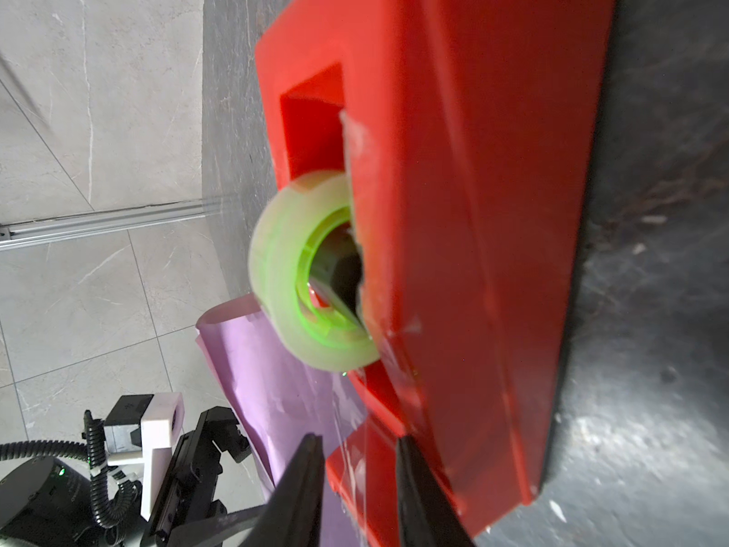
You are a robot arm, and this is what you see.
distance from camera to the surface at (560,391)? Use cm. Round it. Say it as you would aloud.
ten centimetres
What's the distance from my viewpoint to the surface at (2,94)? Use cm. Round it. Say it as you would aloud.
thirty-nine centimetres
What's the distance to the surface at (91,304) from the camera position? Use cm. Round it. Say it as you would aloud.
sixty-nine centimetres
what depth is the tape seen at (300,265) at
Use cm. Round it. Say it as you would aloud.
seven centimetres
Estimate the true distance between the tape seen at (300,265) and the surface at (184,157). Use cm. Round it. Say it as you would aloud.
seventy-one centimetres
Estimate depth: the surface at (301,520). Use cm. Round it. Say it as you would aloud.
seven centimetres
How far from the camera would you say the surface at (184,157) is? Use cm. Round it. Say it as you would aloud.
sixty-four centimetres
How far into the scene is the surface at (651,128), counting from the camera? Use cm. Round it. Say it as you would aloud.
seven centimetres
